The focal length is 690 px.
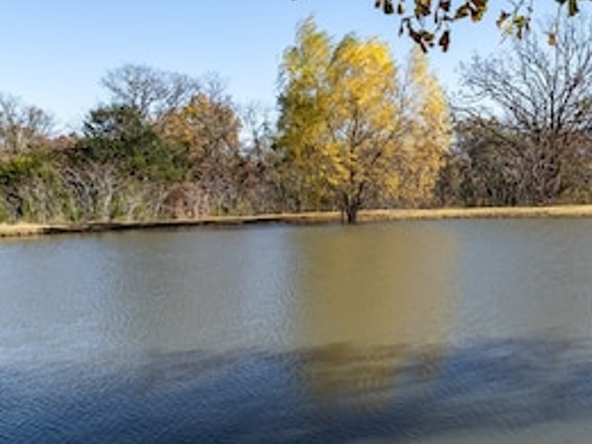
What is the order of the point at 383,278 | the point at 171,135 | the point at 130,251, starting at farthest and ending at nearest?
the point at 171,135 → the point at 130,251 → the point at 383,278

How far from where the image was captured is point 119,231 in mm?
27435

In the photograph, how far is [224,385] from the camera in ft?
18.9

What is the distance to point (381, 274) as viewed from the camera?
1204cm

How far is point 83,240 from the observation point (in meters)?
23.1

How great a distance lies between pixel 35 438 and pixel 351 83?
23990 millimetres

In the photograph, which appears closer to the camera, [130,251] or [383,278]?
[383,278]

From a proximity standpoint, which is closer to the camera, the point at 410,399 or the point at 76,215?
the point at 410,399

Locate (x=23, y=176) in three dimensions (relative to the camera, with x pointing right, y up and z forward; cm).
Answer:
(-1205, 188, 3310)

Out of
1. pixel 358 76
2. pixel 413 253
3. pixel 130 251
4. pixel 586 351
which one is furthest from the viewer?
pixel 358 76

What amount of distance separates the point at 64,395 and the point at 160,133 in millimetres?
33295

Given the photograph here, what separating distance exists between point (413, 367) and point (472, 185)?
29783 mm

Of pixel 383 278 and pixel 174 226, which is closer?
pixel 383 278

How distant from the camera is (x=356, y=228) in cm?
2440

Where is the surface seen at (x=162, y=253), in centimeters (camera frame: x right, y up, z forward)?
(-312, -82, 1709)

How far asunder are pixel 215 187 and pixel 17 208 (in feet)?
29.8

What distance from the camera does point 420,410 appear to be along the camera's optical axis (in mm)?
4804

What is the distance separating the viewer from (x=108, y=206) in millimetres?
31743

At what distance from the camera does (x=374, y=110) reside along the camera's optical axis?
27707 millimetres

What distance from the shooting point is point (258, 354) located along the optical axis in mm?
6788

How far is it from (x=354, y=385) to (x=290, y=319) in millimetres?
2897

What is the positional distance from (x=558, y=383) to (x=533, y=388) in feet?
0.78

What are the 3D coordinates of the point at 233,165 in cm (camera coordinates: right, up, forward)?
(-330, 302, 3967)
